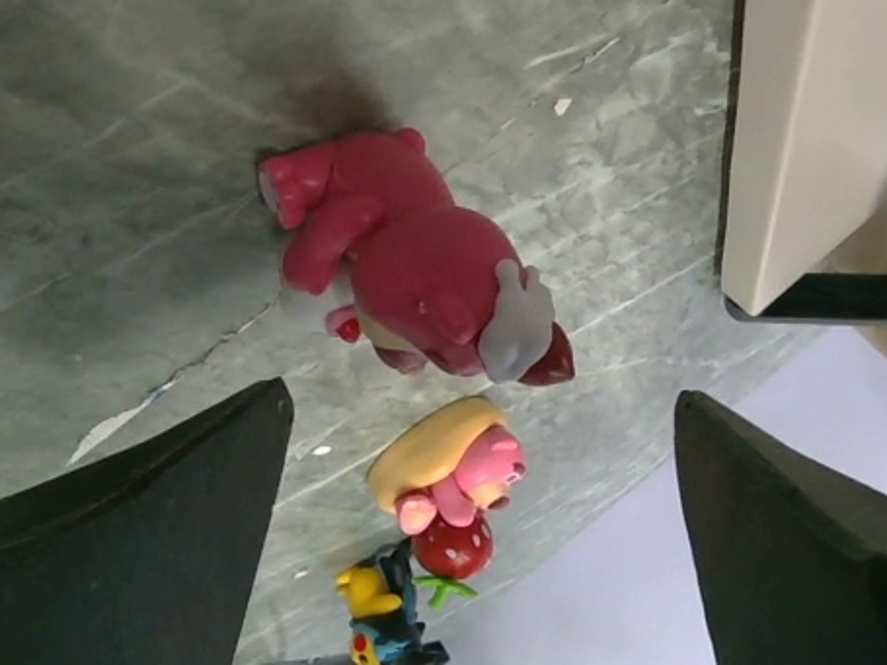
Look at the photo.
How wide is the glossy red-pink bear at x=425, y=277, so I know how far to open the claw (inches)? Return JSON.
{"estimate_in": 2.3}
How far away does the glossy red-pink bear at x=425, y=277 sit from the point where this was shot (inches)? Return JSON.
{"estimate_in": 5.4}
